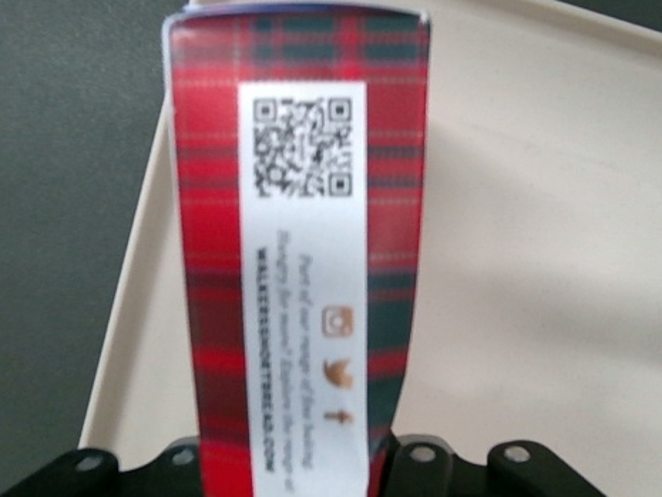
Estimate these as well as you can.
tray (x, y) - (574,234)
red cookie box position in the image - (302,305)
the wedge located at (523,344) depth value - not visible
